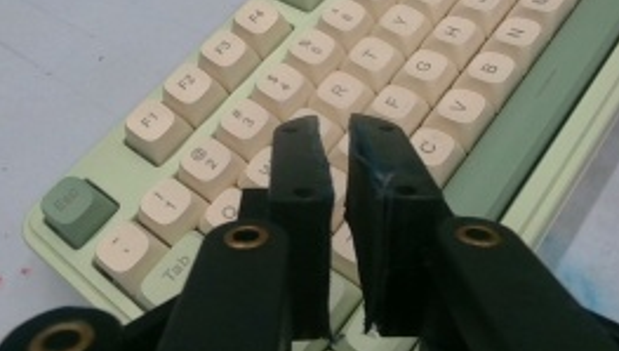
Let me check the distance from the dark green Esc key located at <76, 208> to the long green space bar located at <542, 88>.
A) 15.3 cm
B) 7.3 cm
A
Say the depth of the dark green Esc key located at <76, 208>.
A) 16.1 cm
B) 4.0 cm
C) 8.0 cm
A
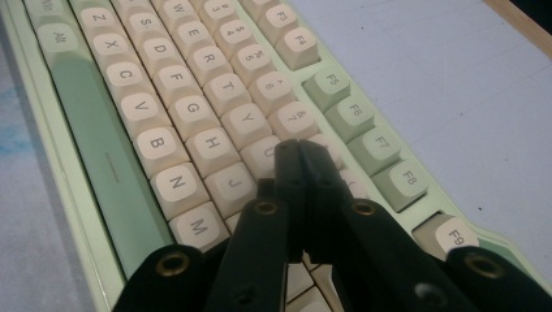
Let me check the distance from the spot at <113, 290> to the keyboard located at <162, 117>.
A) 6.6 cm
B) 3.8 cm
A
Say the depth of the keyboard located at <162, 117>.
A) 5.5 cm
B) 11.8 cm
B
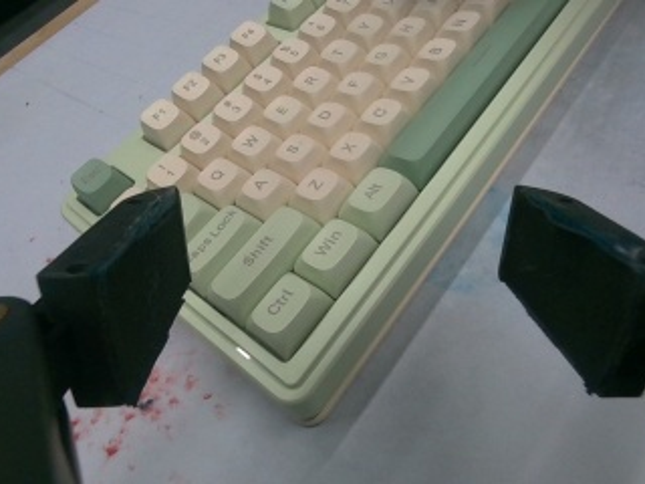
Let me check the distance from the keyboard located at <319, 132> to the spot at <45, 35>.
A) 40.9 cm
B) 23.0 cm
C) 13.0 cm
A
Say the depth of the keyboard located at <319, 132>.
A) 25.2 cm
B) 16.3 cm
B
